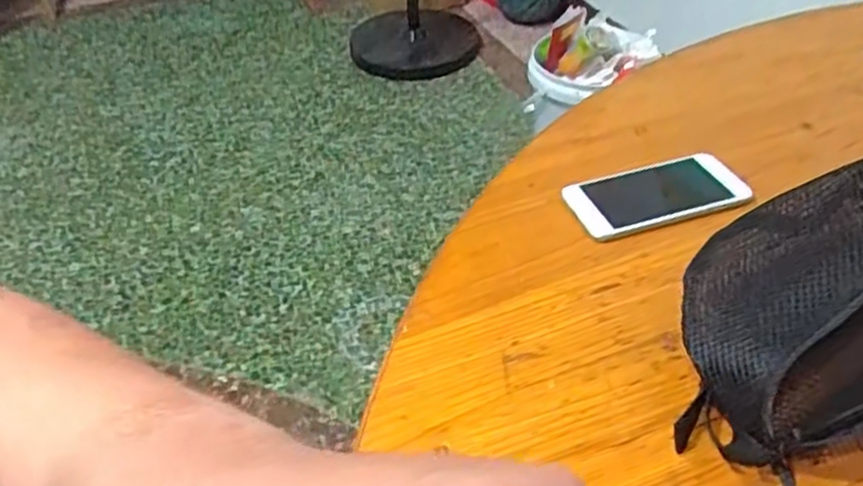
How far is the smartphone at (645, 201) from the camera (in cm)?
55.9
